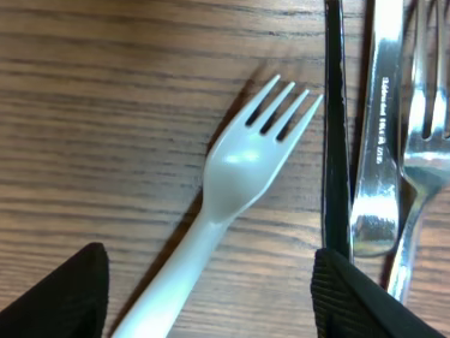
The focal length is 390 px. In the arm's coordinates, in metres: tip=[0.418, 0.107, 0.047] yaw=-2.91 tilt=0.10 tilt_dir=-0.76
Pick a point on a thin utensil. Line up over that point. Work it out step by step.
Thin utensil: pixel (375, 217)
Spot straight below the gripper: (217, 167)
Error right in the image ≈ 0.059 m
Error up in the image ≈ -0.019 m
Image right, in the arm's axes = (cos(yaw), sin(yaw)) = (cos(-2.91), sin(-2.91)) = (-0.973, -0.230)
Image up, in the arm's axes = (-sin(yaw), cos(yaw)) = (0.230, -0.973)
Move = error right · image right + error up · image up = 0.059 · (-0.973, -0.230) + (-0.019) · (0.230, -0.973) = (-0.062, 0.005) m
Target = tip + move = (0.418, 0.107) + (-0.062, 0.005) = (0.356, 0.112) m
Length of the move = √((-0.062)² + 0.005²) = 0.062 m
Lined up before the move (within 0.02 m)? 0.062 ≥ 0.02, so no
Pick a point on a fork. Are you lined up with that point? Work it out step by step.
Fork: pixel (442, 153)
Spot straight below the gripper: (217, 167)
Error right in the image ≈ 0.073 m
Error up in the image ≈ 0.013 m
Image right, in the arm's axes = (cos(yaw), sin(yaw)) = (cos(-2.91), sin(-2.91)) = (-0.973, -0.230)
Image up, in the arm's axes = (-sin(yaw), cos(yaw)) = (0.230, -0.973)
Move = error right · image right + error up · image up = 0.073 · (-0.973, -0.230) + 0.013 · (0.230, -0.973) = (-0.068, -0.029) m
Target = tip + move = (0.418, 0.107) + (-0.068, -0.029) = (0.350, 0.078) m
Length of the move = √((-0.068)² + (-0.029)²) = 0.074 m
Lined up (within 0.02 m)? 0.074 ≥ 0.02, so no
